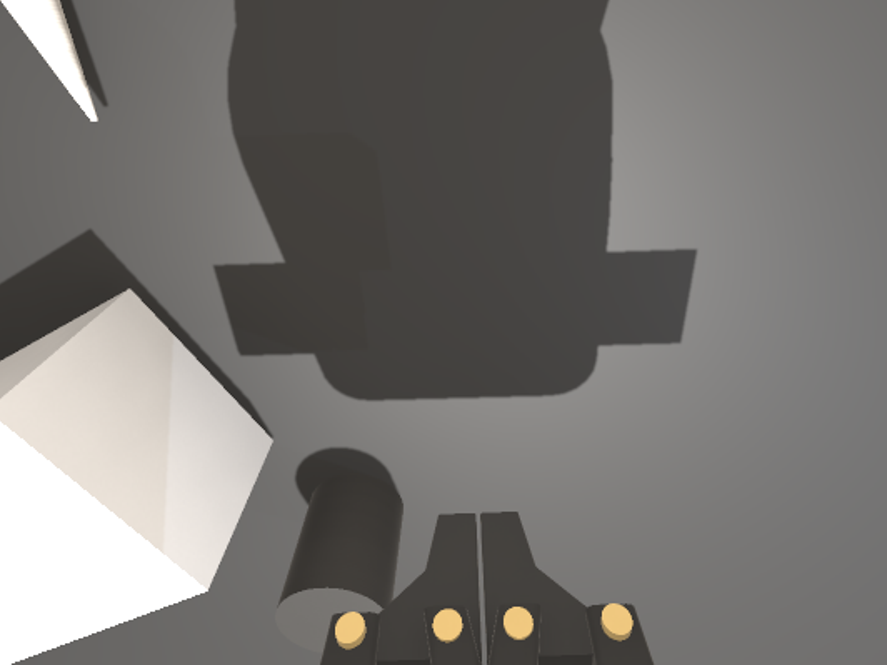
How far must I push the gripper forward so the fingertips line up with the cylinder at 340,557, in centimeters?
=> 1.3 centimeters
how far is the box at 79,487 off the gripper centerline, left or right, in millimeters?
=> left by 72 millimeters
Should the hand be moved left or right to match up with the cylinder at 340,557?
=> left
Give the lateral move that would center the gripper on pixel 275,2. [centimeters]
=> left by 3.7 centimeters
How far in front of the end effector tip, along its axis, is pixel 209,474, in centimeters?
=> 1.7 centimeters
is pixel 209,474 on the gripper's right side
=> no
